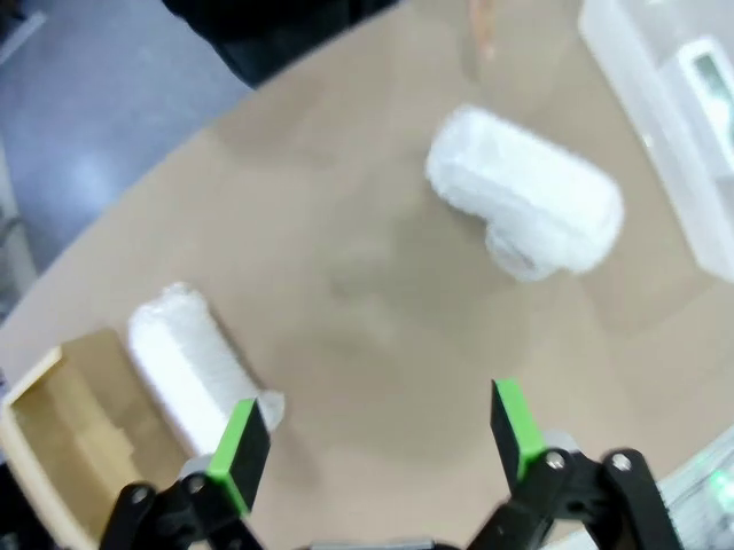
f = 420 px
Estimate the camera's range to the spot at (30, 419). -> ~39.5 centimetres
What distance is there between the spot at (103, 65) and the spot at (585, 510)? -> ~203.0 centimetres
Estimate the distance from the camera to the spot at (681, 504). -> ~49.6 centimetres
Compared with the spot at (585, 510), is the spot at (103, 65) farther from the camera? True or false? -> True
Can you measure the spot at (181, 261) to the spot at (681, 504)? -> ~83.9 centimetres
